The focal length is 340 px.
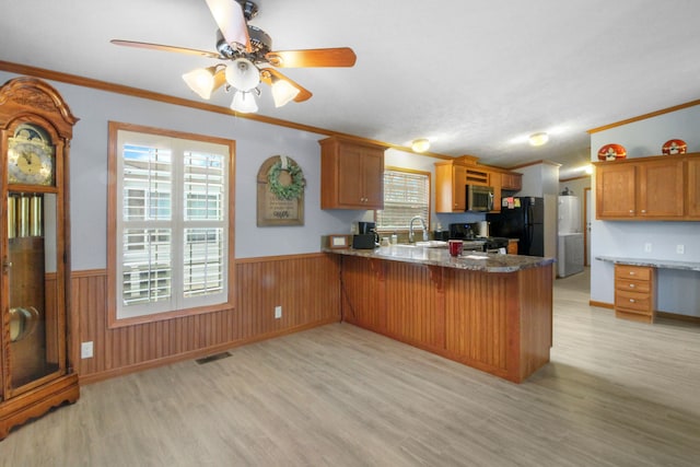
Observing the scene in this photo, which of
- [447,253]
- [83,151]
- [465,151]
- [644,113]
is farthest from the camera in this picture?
[465,151]

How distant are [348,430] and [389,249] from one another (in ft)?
7.07

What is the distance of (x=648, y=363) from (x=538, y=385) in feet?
4.15

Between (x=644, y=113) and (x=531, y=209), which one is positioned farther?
(x=531, y=209)

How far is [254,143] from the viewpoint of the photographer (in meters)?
3.67

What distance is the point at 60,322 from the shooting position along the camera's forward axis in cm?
240

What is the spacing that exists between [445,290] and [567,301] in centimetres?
343

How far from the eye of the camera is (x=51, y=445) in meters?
1.99

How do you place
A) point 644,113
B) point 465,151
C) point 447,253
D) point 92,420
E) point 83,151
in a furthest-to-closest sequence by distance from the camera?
1. point 465,151
2. point 644,113
3. point 447,253
4. point 83,151
5. point 92,420

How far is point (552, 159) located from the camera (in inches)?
275

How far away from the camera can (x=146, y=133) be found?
297 centimetres

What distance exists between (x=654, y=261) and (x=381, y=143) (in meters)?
3.84

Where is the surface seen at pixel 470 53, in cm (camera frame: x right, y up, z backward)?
(93, 139, -264)

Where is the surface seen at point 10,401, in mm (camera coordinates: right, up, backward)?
(-2064, -1024, -2082)

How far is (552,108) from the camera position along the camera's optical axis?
13.3ft

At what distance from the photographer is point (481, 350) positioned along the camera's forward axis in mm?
2941

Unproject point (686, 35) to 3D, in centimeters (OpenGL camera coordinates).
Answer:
(263, 155, -268)

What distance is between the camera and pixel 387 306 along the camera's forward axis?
3.81m

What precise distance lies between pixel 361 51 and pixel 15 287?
2.85 m

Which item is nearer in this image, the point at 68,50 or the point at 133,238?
the point at 68,50

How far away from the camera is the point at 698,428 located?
6.97 ft

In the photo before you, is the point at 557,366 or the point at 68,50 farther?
the point at 557,366

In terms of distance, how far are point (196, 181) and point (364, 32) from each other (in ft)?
6.62
